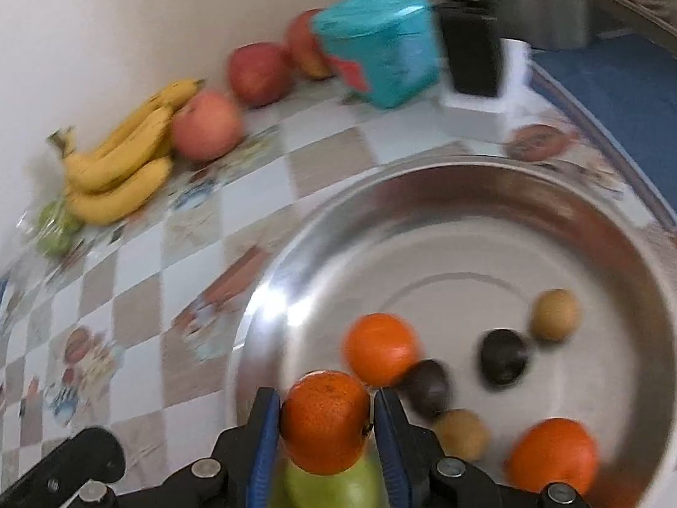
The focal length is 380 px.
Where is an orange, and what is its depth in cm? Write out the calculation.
Location: (380, 349)
Opposite edges: (355, 321), (404, 373)
Span in the image = √((404 − 355)² + (373 − 321)²) = 71 px
Real span ≈ 3.4 cm
Distance from the camera = focal length × real span ÷ span in the image = 380 × 3.4 ÷ 71 = 18.2 cm
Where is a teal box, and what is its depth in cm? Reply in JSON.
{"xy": [377, 37], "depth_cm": 22.2}
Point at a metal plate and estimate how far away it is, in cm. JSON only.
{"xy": [454, 247], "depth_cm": 20.6}
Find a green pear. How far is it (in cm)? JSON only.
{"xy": [340, 506], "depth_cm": 14.2}
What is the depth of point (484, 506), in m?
0.063
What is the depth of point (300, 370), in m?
0.210
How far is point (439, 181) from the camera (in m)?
0.201
